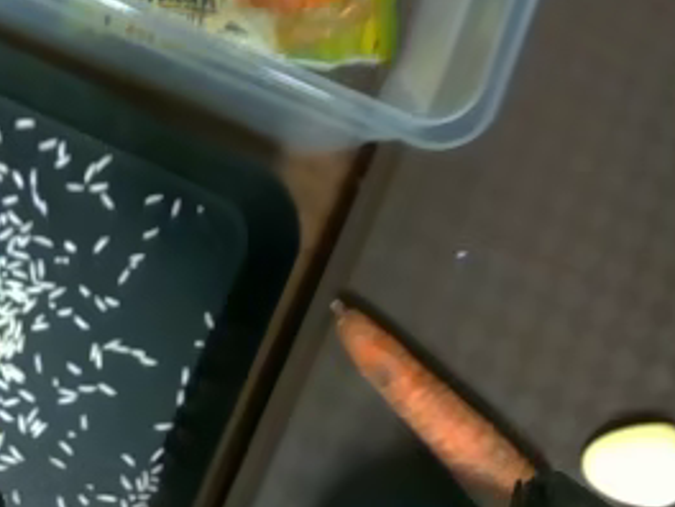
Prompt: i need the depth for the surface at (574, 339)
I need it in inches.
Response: 14 inches

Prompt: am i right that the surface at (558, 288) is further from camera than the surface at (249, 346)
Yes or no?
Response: yes

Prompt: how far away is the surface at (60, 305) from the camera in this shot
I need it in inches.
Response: 12 inches

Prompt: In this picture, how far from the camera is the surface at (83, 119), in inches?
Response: 12 inches

